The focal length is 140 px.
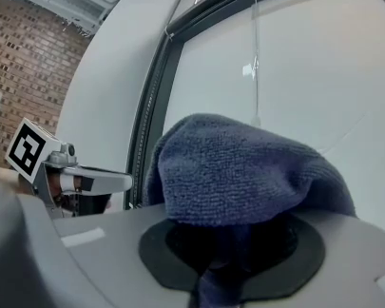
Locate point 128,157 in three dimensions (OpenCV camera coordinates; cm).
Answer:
(-25.0, 1.8, 58.4)

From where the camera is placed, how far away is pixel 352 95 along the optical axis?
14.1 centimetres

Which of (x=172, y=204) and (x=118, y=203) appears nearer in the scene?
(x=172, y=204)

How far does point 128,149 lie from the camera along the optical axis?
0.591 metres

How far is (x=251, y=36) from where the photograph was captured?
0.319 metres

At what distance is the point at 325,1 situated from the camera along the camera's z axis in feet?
0.444

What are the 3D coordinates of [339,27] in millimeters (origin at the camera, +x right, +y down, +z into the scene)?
(316, -281, 130)

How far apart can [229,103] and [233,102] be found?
1.3cm

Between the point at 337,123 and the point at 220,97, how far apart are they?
1.000 feet

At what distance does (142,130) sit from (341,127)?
594 millimetres

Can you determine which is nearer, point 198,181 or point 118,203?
point 198,181

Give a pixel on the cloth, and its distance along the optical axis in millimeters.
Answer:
[240, 174], 62 millimeters

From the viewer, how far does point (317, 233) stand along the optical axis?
0.147 ft

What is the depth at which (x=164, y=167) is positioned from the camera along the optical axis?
0.255 feet

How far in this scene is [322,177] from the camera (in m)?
0.055

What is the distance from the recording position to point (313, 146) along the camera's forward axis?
20.1 cm

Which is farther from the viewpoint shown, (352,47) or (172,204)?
(352,47)
